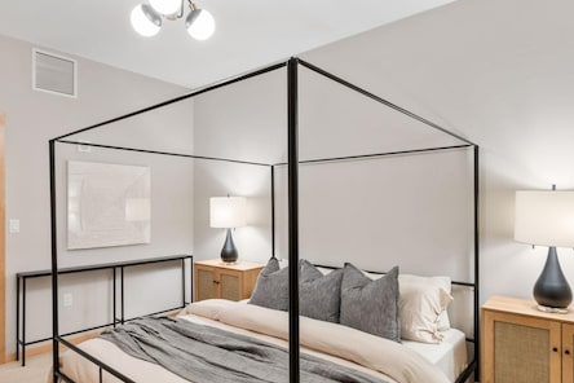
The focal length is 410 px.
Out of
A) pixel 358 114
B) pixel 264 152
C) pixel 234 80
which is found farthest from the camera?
pixel 264 152

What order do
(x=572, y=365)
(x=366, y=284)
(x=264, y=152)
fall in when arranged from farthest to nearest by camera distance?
(x=264, y=152), (x=366, y=284), (x=572, y=365)

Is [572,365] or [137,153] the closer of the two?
[572,365]

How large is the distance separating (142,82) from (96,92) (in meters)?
0.55

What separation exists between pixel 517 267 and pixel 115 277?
3632 mm

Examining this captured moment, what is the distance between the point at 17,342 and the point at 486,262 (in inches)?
151

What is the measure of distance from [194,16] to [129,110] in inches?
94.7

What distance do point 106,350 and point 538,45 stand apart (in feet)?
10.4

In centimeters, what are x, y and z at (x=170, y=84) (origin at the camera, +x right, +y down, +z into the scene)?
(-134, -122, 469)

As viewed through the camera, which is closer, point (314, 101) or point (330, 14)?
point (330, 14)

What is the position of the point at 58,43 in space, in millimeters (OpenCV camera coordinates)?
(-1993, -1289, 3597)

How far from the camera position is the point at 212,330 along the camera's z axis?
2.50 m

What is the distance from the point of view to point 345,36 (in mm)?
3482

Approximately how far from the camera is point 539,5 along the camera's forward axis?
259 centimetres

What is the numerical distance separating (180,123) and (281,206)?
1701mm

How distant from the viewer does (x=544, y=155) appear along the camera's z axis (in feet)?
8.40

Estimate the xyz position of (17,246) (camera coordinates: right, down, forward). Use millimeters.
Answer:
(-2331, 478, 3508)

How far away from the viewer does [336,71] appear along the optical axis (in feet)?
11.8

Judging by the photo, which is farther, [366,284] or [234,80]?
[366,284]

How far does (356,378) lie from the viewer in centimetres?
178

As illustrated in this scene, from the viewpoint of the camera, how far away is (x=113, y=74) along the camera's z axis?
4.18m

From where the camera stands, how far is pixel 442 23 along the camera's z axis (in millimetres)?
2977

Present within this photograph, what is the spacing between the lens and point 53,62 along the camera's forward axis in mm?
3753
